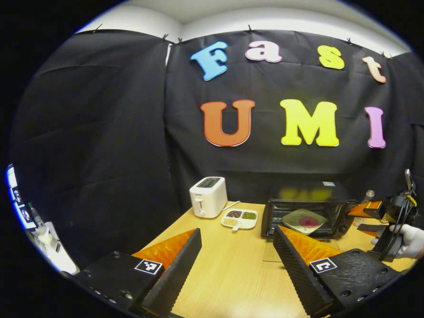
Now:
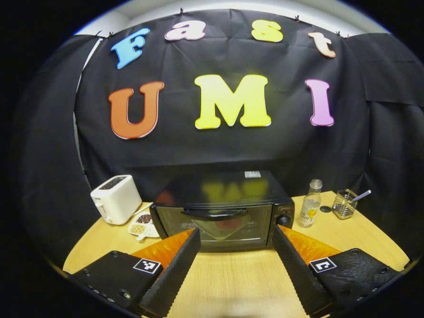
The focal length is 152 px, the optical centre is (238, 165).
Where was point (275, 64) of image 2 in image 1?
[341, 91]
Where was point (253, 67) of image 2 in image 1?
[325, 94]
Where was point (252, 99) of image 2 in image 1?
[326, 123]
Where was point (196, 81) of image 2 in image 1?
[281, 103]
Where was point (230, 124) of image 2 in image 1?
[308, 142]
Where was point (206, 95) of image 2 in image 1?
[290, 117]
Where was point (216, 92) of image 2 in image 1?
[298, 115]
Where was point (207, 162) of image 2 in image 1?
[289, 172]
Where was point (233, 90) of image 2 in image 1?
[311, 114]
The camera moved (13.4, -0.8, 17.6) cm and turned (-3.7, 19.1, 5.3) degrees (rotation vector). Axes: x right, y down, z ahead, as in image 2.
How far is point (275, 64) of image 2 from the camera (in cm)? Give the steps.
Same point in image 1: (341, 91)
Lens distortion: too large to triangulate
Depth ≈ 56.2 cm
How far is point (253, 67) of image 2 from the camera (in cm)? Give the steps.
Same point in image 1: (325, 94)
Lens distortion: too large to triangulate
Depth ≈ 55.8 cm
